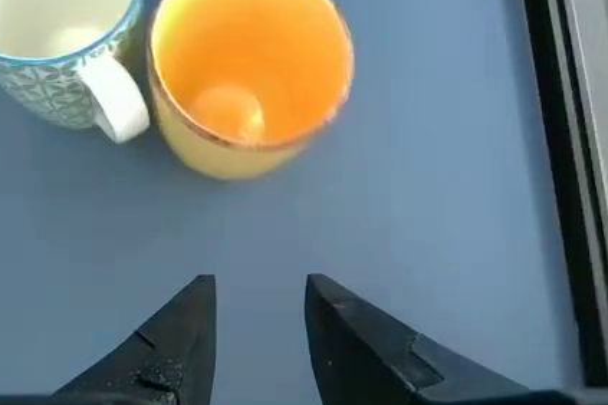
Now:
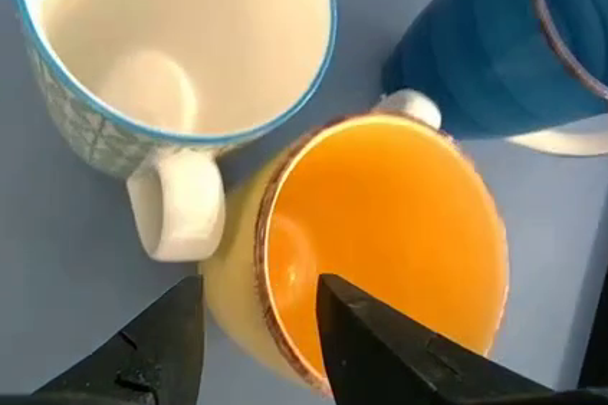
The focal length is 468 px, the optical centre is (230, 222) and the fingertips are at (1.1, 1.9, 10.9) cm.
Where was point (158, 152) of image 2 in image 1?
[77, 71]
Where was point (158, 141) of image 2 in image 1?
[70, 62]
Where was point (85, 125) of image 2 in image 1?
[30, 82]
